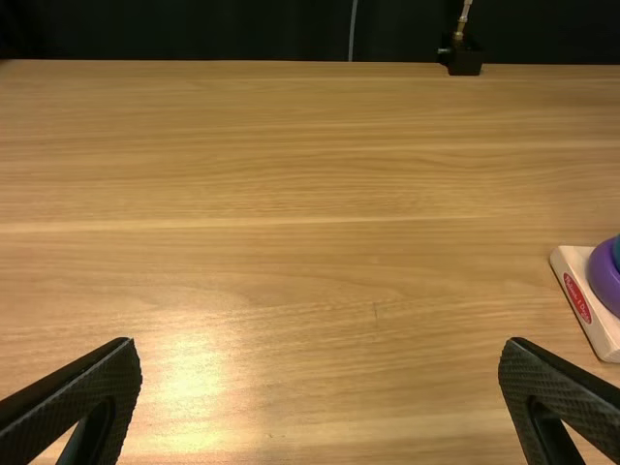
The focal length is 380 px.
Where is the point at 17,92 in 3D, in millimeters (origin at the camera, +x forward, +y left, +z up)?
(457, 360, 168)

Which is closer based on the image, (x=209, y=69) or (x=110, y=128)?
(x=110, y=128)

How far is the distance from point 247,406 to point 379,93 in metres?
0.415

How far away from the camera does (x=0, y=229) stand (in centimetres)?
29.0

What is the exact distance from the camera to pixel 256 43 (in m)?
0.556

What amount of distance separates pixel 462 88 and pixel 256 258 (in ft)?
1.317

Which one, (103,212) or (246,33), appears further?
(246,33)

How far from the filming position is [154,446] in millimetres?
186

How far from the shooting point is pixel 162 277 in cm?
26.2

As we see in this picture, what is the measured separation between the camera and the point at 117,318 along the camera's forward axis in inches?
9.33

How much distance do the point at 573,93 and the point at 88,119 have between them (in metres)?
0.619

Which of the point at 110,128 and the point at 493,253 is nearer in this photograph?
the point at 493,253

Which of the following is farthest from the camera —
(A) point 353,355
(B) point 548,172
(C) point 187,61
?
(C) point 187,61

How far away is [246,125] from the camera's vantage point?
0.419m

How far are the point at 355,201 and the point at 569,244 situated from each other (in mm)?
175

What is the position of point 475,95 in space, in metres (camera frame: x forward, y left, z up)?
(0.499, -0.215, 0.179)

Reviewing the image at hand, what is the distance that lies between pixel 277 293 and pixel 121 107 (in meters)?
0.330

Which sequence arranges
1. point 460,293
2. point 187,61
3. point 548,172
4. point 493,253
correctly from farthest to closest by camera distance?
point 187,61 > point 548,172 > point 493,253 > point 460,293

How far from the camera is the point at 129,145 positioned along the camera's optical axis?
381 millimetres

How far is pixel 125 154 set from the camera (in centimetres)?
36.9

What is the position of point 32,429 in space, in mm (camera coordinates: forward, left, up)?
(55, 41, -29)

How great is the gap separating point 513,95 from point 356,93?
214 millimetres

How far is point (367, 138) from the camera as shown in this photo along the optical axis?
0.408m
